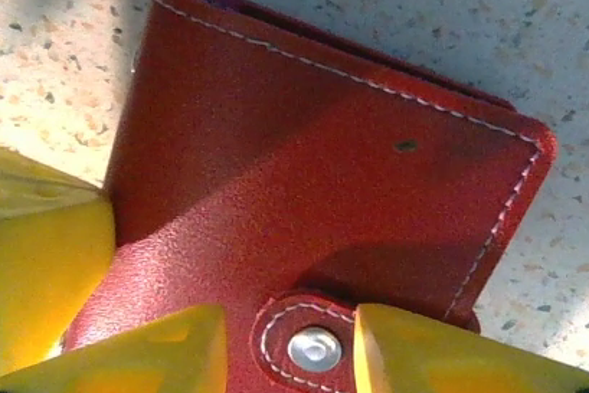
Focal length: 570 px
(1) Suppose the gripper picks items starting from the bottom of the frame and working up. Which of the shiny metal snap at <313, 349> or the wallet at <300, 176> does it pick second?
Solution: the wallet
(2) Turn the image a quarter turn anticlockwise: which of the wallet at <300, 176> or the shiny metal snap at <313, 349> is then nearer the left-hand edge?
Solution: the wallet
